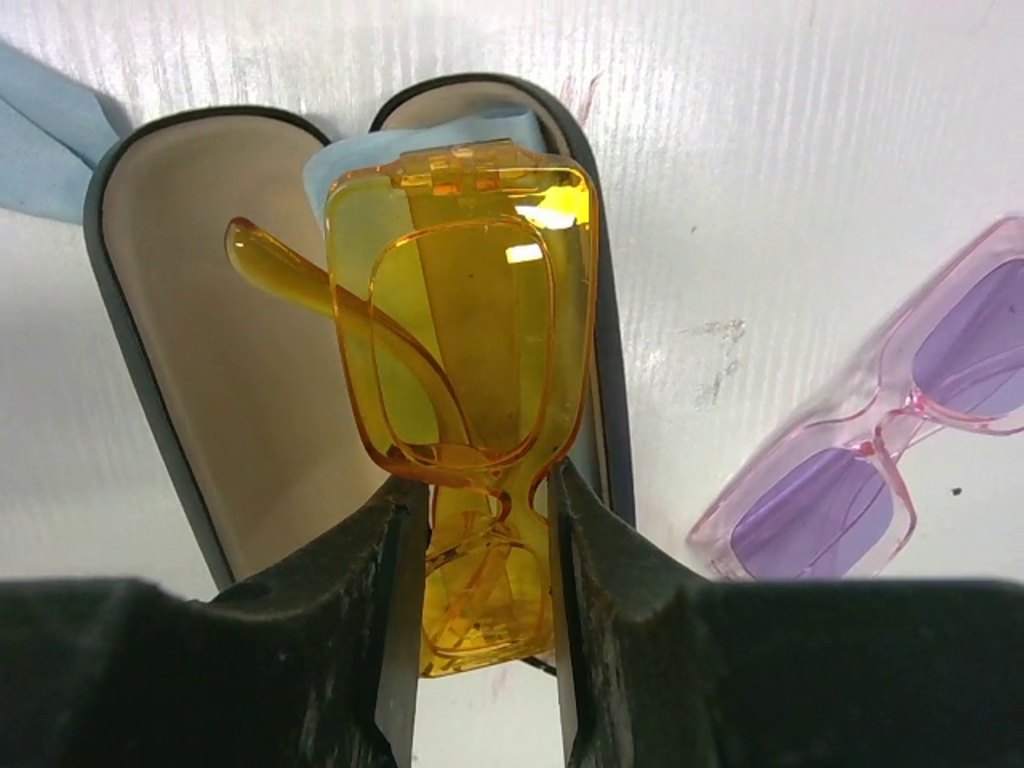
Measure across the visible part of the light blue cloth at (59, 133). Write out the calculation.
Physical size ≈ 3.1 cm
Opposite edges: (59, 74), (59, 218)
Size in the image = 218 - 74 = 144 px
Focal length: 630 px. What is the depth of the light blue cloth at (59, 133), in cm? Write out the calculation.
Distance = focal length × physical size / size in the image = 630 × 3.1 / 144 = 13.6 cm
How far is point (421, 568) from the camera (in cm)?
11.7
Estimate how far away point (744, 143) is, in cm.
16.7
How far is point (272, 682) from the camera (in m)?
0.051
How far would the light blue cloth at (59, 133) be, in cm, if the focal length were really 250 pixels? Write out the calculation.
Distance = focal length × physical size / size in the image = 250 × 3.1 / 144 = 5.4 cm
